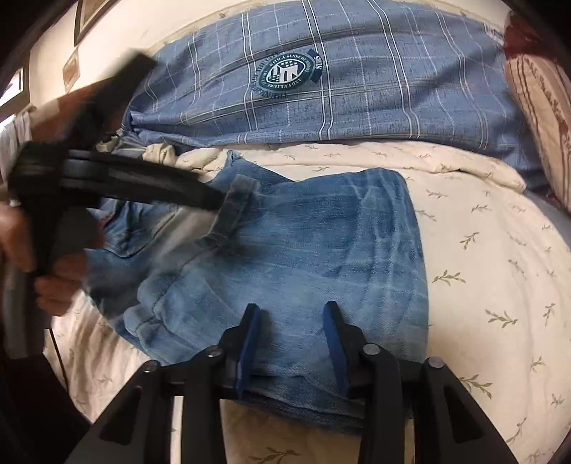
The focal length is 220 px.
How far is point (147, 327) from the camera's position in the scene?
11.6cm

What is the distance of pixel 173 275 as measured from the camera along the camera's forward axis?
147 millimetres

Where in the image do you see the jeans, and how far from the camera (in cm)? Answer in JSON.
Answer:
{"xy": [303, 250], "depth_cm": 14.7}

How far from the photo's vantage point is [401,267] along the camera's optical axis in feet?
0.375

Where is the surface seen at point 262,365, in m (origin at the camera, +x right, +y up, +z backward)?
(-0.013, -0.053, -0.093)

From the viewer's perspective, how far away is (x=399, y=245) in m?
0.122

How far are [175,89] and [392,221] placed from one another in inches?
25.63

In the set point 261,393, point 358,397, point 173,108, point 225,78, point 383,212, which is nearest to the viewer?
point 358,397

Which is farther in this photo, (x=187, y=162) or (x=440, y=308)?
(x=187, y=162)

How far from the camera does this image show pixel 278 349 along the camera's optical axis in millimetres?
101

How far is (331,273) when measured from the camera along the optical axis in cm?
13.0

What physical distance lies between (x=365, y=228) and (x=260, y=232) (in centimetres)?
7.8

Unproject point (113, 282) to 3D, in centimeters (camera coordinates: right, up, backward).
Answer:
(-15.0, -2.6, -14.2)

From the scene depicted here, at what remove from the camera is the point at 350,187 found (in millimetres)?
158

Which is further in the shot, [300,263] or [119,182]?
[300,263]

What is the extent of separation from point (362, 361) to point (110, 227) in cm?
27.6

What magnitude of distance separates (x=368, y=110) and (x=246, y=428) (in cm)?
47.2

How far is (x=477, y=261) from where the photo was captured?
12.2 cm
